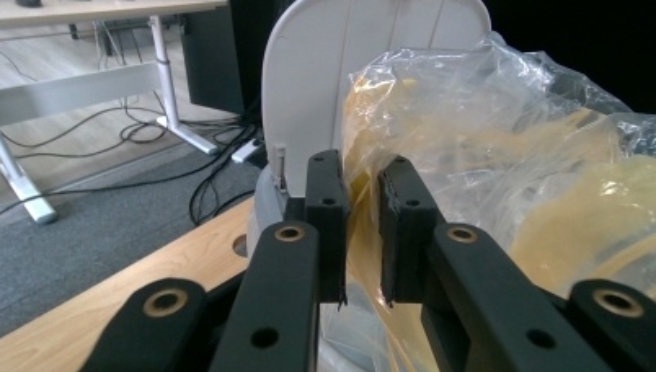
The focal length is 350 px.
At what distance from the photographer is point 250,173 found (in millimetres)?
1726

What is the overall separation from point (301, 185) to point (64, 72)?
295.3 cm

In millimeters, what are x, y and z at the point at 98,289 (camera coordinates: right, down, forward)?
(-287, 130, 441)

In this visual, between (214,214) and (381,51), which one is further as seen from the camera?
(214,214)

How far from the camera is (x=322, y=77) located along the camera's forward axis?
0.710 ft

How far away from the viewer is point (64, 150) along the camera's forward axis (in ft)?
5.66

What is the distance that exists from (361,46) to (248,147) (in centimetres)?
171.9

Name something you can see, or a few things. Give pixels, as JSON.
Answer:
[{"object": "film", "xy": [492, 154]}]

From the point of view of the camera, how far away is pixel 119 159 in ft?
5.63

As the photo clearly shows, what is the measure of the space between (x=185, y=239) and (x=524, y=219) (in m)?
0.48

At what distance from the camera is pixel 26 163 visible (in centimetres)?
161.5

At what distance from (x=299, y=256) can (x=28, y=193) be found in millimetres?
1794

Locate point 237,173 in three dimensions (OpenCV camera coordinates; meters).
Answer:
(-0.437, -0.059, 1.713)

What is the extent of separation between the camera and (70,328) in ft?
1.30

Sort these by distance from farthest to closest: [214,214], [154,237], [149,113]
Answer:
[149,113] → [214,214] → [154,237]

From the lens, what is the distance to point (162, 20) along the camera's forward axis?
1.69 metres

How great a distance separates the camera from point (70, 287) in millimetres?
1117

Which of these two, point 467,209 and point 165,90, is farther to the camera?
point 165,90
